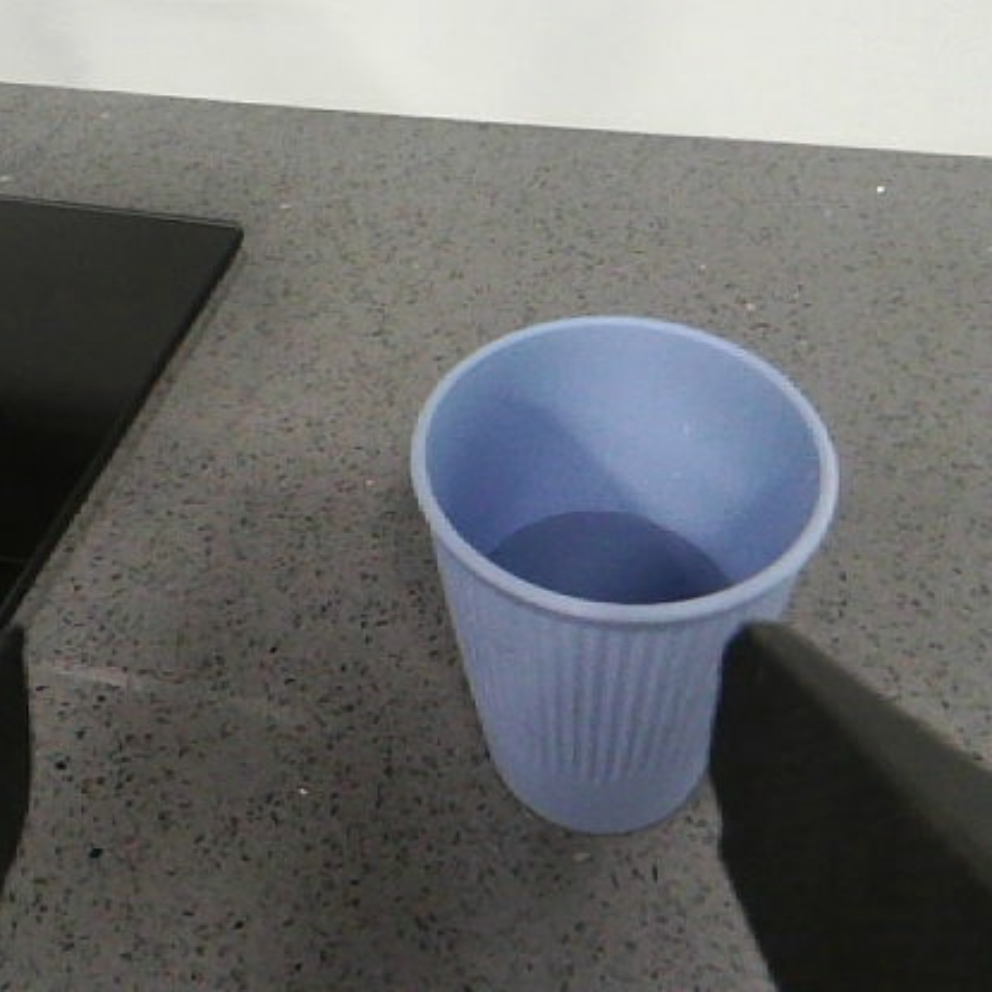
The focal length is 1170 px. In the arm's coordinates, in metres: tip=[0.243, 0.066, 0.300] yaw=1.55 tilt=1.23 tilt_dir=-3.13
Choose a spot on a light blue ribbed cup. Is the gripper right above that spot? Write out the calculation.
Light blue ribbed cup: at (627, 479)
Where the gripper would land: below the picture
Error right in the picture ≈ 0.047 m
Error up in the picture ≈ 0.135 m
Picture right, in the arm's axes = (cos(yaw), sin(yaw)) = (cos(1.55), sin(1.55)) = (0.021, 1.000)
Picture up, in the arm's axes = (-sin(yaw), cos(yaw)) = (-1.000, 0.021)
Move = error right · picture right + error up · picture up = 0.047 · (0.021, 1.000) + 0.135 · (-1.000, 0.021) = (-0.134, 0.050) m
Goal = tip + move = (0.243, 0.066) + (-0.134, 0.050) = (0.109, 0.116) m
Distance to move = √((-0.134)² + 0.050²) = 0.143 m
Lined up (within 0.02 m)? 0.143 ≥ 0.02, so no
